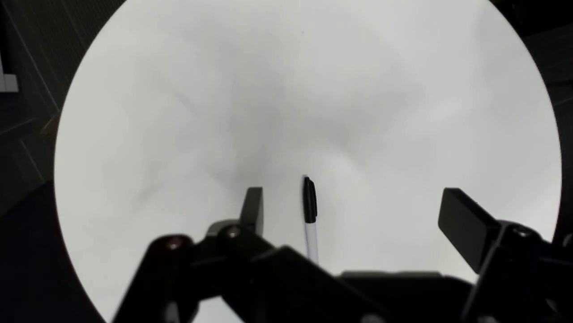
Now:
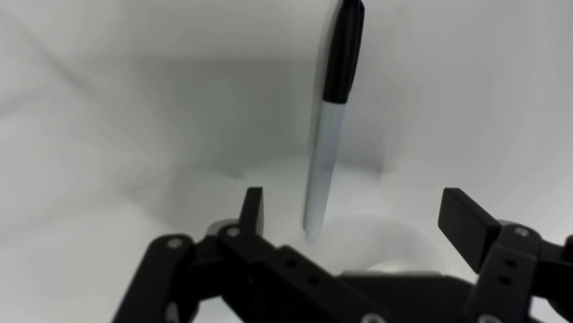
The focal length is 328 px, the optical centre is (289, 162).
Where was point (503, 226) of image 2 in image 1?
on the gripper
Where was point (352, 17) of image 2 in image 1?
[306, 186]
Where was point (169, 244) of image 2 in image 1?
on the gripper
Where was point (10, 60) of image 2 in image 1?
[177, 226]
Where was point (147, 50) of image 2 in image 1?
[227, 212]
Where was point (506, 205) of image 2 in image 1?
[415, 253]
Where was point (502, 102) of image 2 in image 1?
[389, 204]
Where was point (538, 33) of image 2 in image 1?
[393, 173]
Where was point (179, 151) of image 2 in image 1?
hidden
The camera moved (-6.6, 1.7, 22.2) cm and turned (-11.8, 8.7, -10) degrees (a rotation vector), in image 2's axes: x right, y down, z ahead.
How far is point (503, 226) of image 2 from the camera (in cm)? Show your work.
Same point in image 1: it moves with the camera, so can't triangulate
Estimated depth ≈ 12.1 cm
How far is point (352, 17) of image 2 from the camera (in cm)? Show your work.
Same point in image 1: (306, 186)
Lens distortion: small
With the camera's turn undone = (306, 186) rotated by (11.8, -8.7, 10) degrees = (258, 117)
Disparity in y = 117 - 17 = 100 px
Pixels from centre = 117 - 162 = -45 px
Depth = (focal length * move down - pixels from centre * move ahead) / disparity = (328 * 1.7 - (-45) * 22.2) / 100 = (557.6 - (-999)) / 100 = 1556.6 / 100 = 15.6 cm
